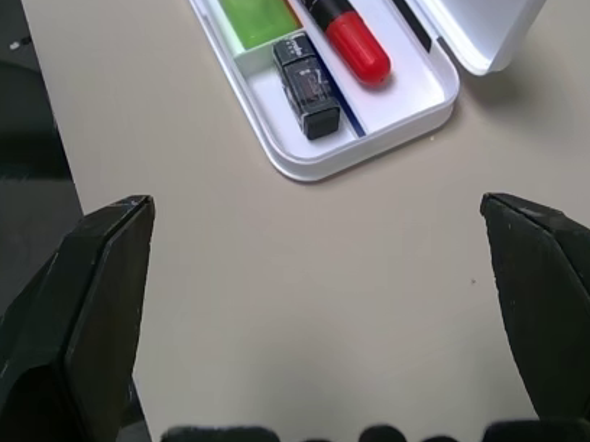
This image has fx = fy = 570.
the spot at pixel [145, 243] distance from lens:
0.11 meters
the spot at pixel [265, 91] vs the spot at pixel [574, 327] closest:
the spot at pixel [574, 327]
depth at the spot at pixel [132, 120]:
0.24 meters
